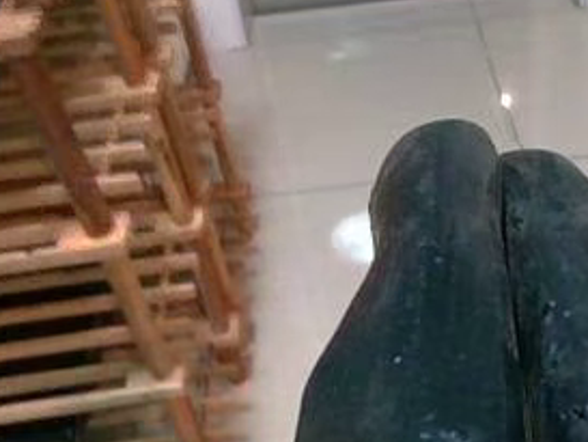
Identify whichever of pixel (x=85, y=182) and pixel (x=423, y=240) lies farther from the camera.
pixel (x=85, y=182)
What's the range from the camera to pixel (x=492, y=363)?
60 mm
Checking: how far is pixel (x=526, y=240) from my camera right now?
73 mm
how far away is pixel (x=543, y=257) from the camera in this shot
70 mm
